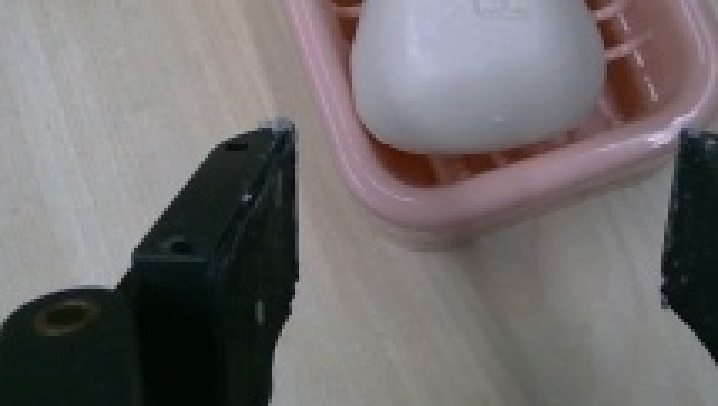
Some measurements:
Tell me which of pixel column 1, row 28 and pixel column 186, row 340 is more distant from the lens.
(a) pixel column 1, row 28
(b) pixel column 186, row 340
a
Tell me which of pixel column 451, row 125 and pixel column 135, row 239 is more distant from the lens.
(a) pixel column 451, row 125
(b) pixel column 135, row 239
b
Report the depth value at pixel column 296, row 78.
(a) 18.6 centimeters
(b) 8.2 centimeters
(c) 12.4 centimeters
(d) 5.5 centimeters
a
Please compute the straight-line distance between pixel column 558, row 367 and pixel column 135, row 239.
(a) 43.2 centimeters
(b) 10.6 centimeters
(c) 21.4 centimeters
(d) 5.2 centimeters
b
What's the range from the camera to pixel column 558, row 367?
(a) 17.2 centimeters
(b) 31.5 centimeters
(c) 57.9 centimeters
a
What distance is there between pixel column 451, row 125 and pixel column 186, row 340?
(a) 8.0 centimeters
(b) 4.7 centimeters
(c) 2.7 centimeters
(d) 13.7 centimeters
a
